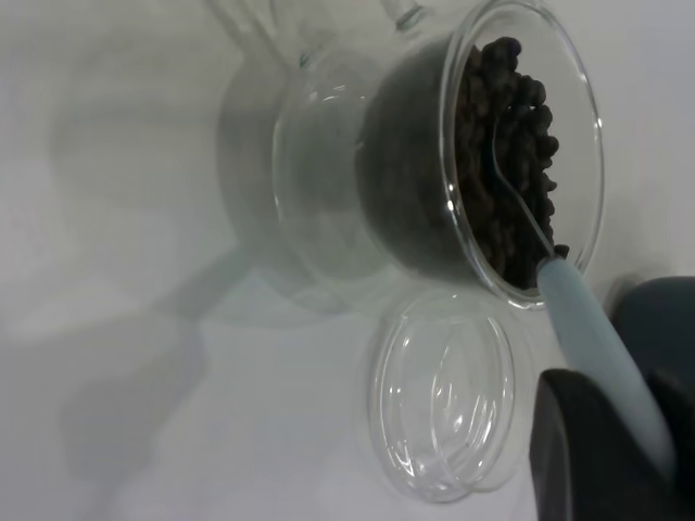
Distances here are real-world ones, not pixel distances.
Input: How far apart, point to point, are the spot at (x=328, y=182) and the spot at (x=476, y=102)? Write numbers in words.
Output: seven centimetres
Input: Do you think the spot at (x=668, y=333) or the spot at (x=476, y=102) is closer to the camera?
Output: the spot at (x=476, y=102)
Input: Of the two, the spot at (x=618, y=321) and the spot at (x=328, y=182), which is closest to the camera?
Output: the spot at (x=328, y=182)
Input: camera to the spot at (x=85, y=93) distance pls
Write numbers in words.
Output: eighteen centimetres
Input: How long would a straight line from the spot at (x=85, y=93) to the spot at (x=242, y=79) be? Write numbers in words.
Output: five centimetres
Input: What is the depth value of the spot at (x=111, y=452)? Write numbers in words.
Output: nineteen centimetres
